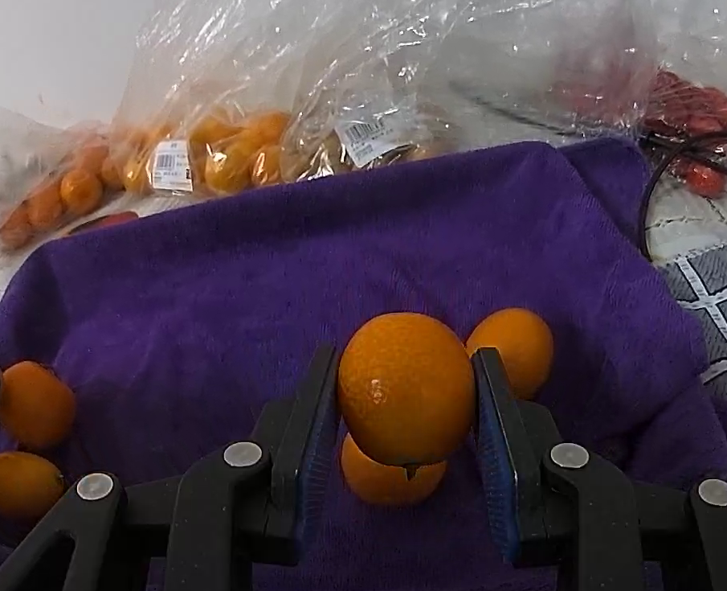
From the camera's viewpoint, is the surface at column 281, row 499 closer in than the surface at column 17, row 4? True or false? -> true
Depth-wise, the surface at column 386, row 59 or the surface at column 79, row 92: which comes first? -> surface at column 386, row 59
hey which is further back, the surface at column 398, row 87 or the surface at column 716, row 584 -> surface at column 398, row 87
distance camera the surface at column 375, row 515
Use mm. -> 154
